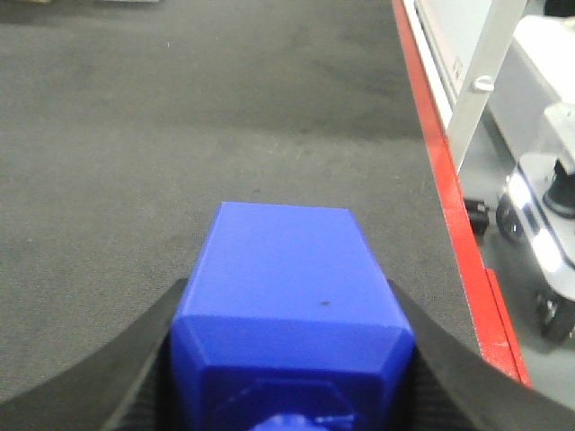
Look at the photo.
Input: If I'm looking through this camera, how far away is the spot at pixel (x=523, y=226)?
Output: 131.9 cm.
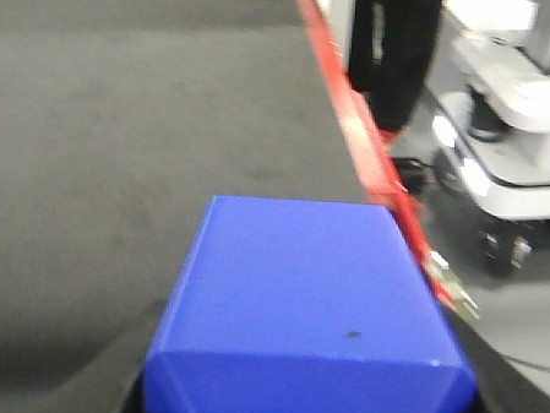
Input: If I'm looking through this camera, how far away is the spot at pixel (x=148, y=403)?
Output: 8.7 cm.
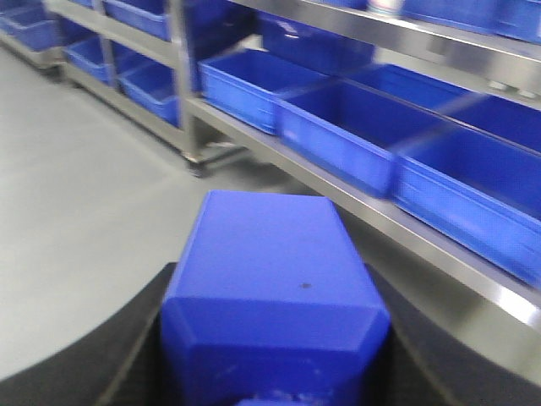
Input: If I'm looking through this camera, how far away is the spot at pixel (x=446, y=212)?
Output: 99.7 cm.
